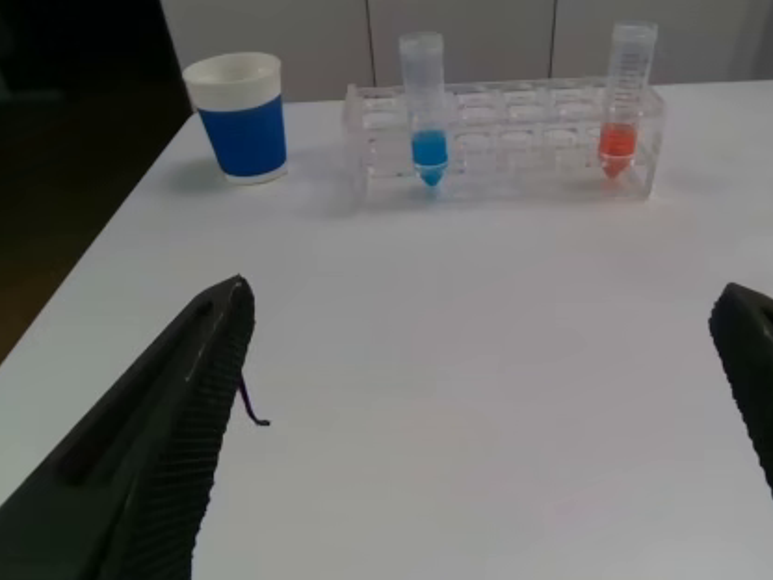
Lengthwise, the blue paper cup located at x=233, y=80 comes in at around 11 cm.
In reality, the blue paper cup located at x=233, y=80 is 6 cm wide.
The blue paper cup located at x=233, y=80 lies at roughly 46 cm from the camera.
